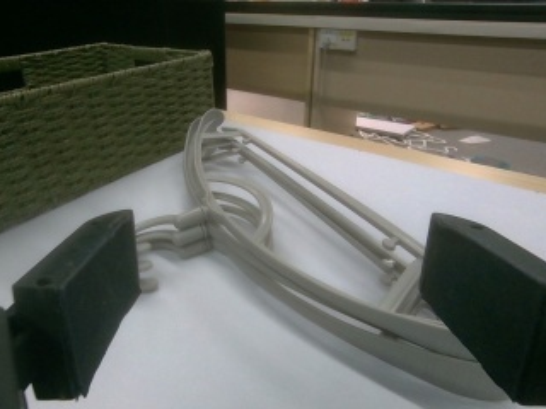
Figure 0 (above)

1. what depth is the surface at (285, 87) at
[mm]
1970
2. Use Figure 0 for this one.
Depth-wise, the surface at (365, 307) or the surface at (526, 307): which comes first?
surface at (526, 307)
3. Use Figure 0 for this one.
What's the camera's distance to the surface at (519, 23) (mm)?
1325
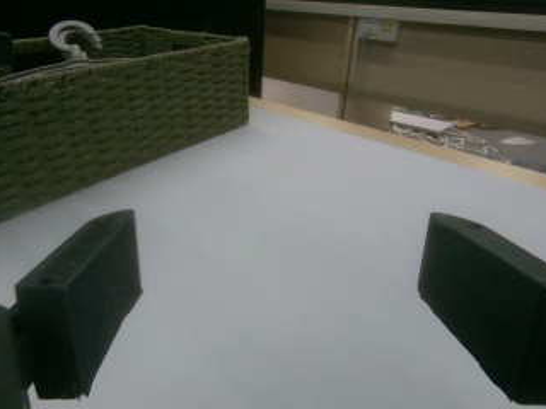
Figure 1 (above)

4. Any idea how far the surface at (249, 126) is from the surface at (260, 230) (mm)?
258
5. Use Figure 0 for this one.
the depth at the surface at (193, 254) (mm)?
310
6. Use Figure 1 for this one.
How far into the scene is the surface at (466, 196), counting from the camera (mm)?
394
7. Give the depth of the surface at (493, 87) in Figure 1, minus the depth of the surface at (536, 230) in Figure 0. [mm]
1136
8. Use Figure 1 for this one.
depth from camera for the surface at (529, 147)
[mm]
2125
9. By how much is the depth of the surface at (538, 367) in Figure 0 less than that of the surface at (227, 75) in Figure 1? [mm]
422
